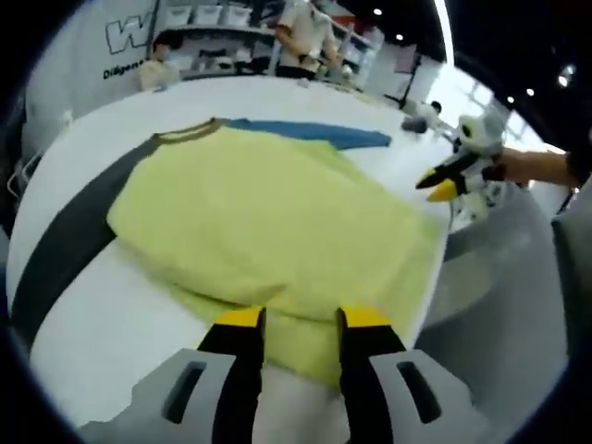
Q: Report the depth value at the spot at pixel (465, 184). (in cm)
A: Around 21 cm.
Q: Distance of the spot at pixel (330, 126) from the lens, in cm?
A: Around 44 cm.
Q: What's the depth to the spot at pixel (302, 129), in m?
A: Around 0.38 m.
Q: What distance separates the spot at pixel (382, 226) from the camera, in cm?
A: Around 23 cm.
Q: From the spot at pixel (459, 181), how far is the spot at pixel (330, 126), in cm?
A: Around 33 cm.
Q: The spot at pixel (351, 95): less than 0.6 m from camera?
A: No.
